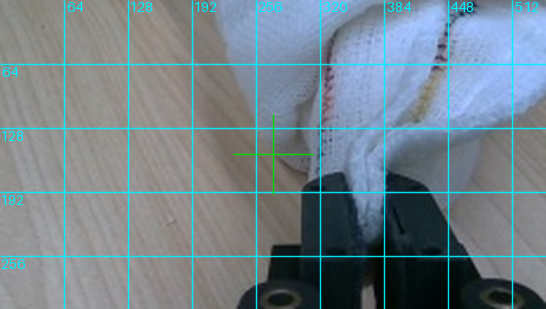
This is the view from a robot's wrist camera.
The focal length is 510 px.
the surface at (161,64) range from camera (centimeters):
17
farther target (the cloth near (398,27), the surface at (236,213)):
surface at (236,213)
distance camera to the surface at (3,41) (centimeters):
17
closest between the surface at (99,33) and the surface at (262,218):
surface at (262,218)
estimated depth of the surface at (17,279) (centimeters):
13
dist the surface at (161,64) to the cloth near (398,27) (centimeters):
9
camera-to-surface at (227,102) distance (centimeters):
16
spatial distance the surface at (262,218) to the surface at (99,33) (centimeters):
8
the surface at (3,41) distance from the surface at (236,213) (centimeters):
9
